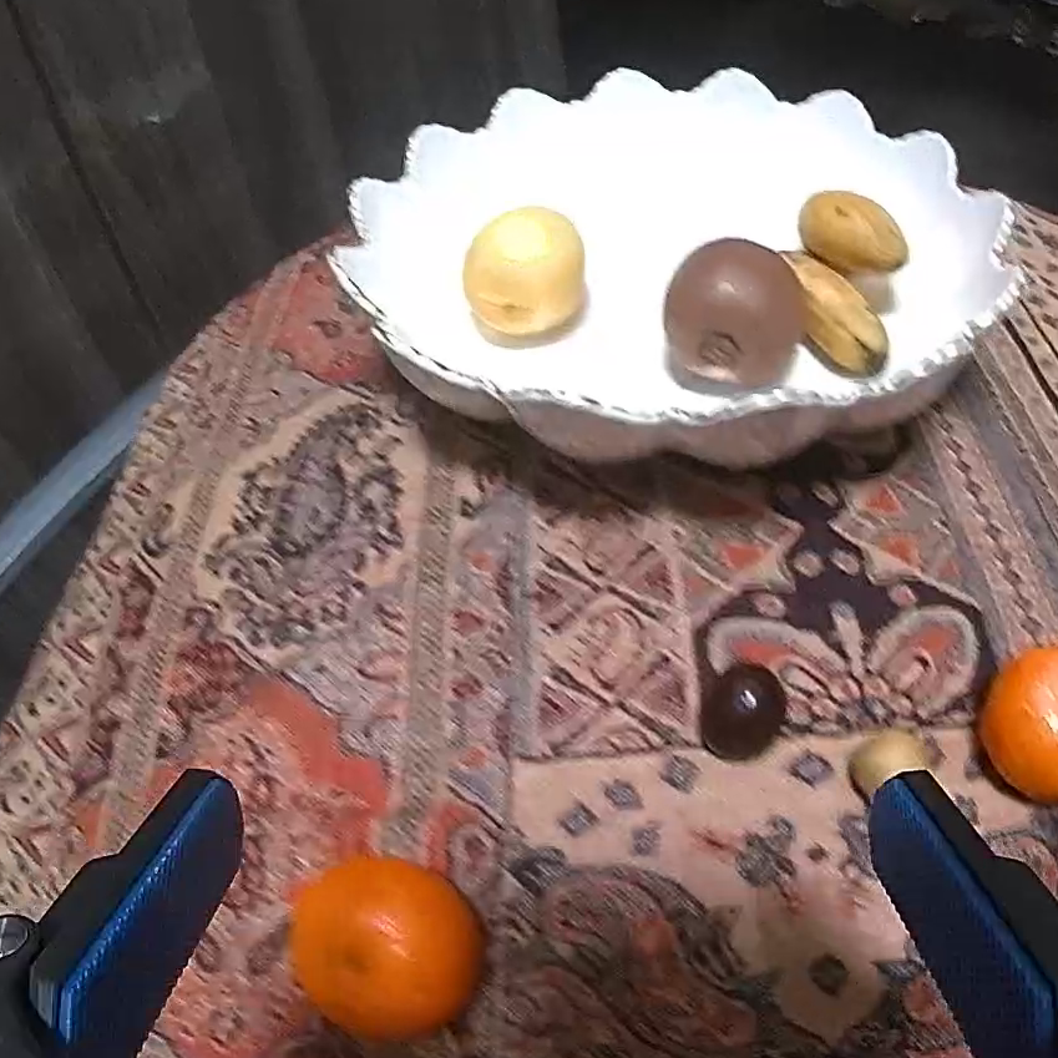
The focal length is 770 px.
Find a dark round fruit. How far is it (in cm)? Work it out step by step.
Location: (740, 715)
Endpoints: (699, 711), (785, 711)
Apparent size = 785 - 699 = 86 px
Physical size ~ 2.4 cm
Depth = focal length * physical size / apparent size = 770 * 2.4 / 86 = 21.5 cm
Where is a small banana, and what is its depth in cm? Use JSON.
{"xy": [845, 328], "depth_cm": 27.4}
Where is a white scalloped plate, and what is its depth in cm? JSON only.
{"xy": [658, 170], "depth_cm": 37.3}
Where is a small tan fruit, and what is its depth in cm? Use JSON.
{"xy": [845, 227], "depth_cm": 28.8}
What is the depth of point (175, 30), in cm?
32.9
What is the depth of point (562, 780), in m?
0.215
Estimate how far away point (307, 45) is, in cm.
40.9
